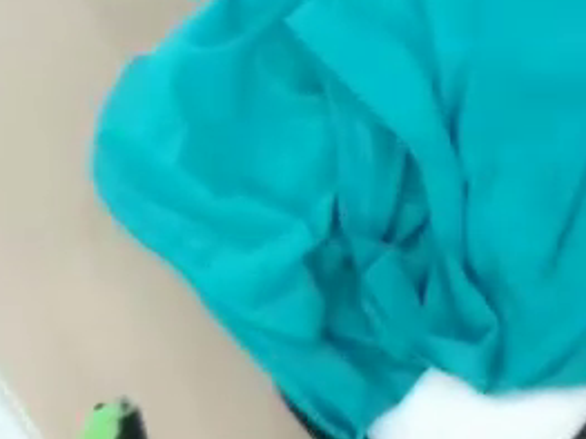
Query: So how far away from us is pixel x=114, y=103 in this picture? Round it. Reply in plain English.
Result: The camera is 27 cm from pixel x=114, y=103.
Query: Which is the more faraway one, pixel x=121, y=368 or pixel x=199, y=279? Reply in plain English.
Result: Pixel x=121, y=368 is further.
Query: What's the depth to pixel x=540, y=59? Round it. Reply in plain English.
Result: Roughly 23 cm.
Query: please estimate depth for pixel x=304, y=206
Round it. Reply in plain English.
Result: 27 cm.
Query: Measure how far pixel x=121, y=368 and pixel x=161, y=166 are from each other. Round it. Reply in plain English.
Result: I get 16 cm.
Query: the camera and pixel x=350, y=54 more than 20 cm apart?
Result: Yes.
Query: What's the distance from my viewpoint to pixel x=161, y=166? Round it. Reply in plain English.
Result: Close to 26 cm.
